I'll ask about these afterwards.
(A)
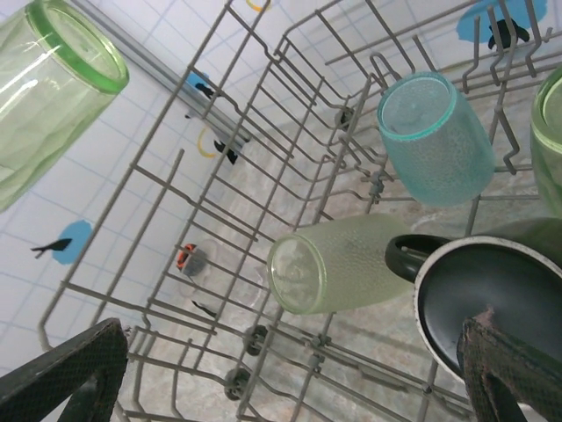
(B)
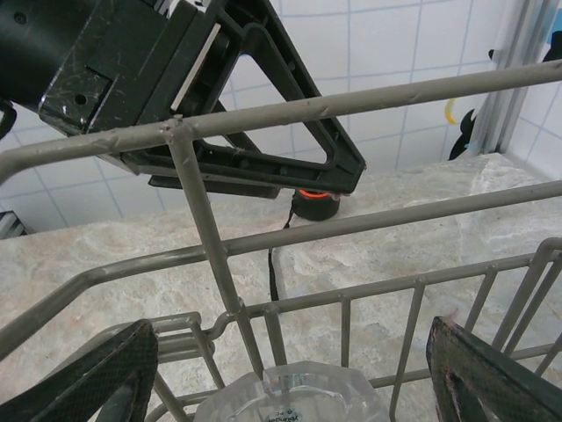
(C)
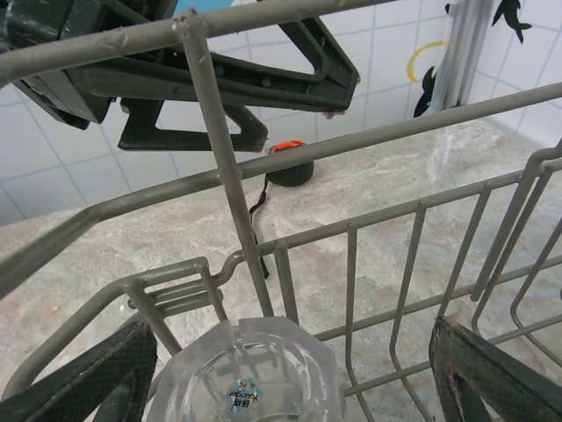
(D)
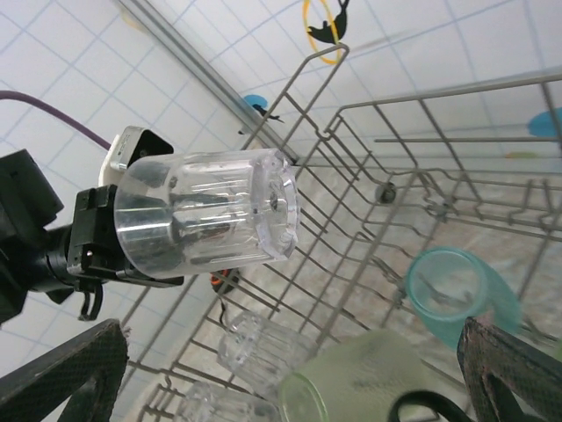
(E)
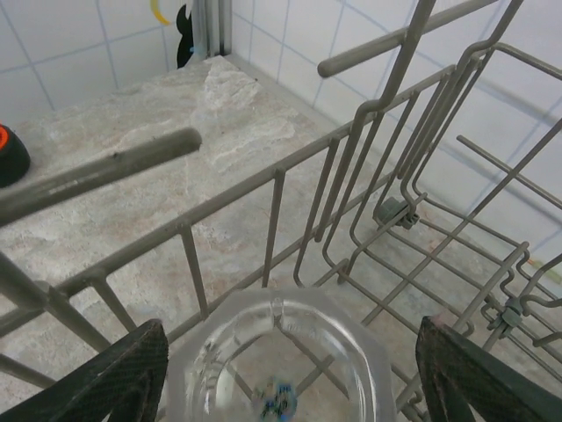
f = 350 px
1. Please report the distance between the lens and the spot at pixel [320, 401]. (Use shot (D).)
From the lens, the spot at pixel [320, 401] is about 253 millimetres away.
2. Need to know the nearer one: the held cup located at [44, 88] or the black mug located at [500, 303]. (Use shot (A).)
Between the held cup located at [44, 88] and the black mug located at [500, 303], the one that comes first in depth is the black mug.
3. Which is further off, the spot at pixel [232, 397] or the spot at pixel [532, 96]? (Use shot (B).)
Between the spot at pixel [532, 96] and the spot at pixel [232, 397], the one that lies farther from the camera is the spot at pixel [532, 96].
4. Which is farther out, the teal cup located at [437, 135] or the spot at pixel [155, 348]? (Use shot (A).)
Looking at the teal cup located at [437, 135] and the spot at pixel [155, 348], the one further back is the spot at pixel [155, 348].
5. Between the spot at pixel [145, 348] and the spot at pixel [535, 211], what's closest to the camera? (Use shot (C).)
From the camera's viewpoint, the closer of the spot at pixel [145, 348] and the spot at pixel [535, 211] is the spot at pixel [145, 348].
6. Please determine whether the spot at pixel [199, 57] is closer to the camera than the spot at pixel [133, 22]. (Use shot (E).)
No.
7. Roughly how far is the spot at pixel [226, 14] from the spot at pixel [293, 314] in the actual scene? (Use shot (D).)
The Euclidean distance from the spot at pixel [226, 14] to the spot at pixel [293, 314] measures 475 millimetres.
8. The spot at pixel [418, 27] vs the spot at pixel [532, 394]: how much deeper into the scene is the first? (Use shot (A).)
Measured from the camera, the spot at pixel [418, 27] sits behind the spot at pixel [532, 394] by 370 millimetres.
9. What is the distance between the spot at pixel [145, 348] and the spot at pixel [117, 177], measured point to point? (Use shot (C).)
Going straight from the spot at pixel [145, 348] to the spot at pixel [117, 177] covers 446 millimetres.
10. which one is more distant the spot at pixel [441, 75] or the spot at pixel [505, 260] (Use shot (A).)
Checking the spot at pixel [441, 75] against the spot at pixel [505, 260], the farther from the camera turns out to be the spot at pixel [441, 75].
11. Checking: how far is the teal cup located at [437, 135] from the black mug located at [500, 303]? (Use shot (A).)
Going straight from the teal cup located at [437, 135] to the black mug located at [500, 303] covers 113 millimetres.
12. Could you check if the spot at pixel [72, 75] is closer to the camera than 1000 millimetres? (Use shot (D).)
Yes.
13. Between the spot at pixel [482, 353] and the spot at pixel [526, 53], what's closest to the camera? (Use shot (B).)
Comparing the spot at pixel [482, 353] and the spot at pixel [526, 53], the smaller distance from the camera belongs to the spot at pixel [482, 353].
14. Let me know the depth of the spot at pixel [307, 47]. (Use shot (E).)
Relative to the camera, the spot at pixel [307, 47] sits at a depth of 413 millimetres.
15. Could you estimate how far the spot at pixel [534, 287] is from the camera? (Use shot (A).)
The camera depth at the spot at pixel [534, 287] is 147 millimetres.
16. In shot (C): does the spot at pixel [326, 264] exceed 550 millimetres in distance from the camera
No.
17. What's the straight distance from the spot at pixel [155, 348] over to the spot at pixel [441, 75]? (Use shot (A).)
As the crow flies, the spot at pixel [155, 348] to the spot at pixel [441, 75] is 605 millimetres.
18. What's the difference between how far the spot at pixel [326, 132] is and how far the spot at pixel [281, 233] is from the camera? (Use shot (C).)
The front-to-back separation from the spot at pixel [281, 233] back to the spot at pixel [326, 132] is 191 millimetres.
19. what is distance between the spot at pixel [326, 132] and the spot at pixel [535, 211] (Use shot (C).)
Measured point to point, the spot at pixel [326, 132] and the spot at pixel [535, 211] are 303 millimetres apart.
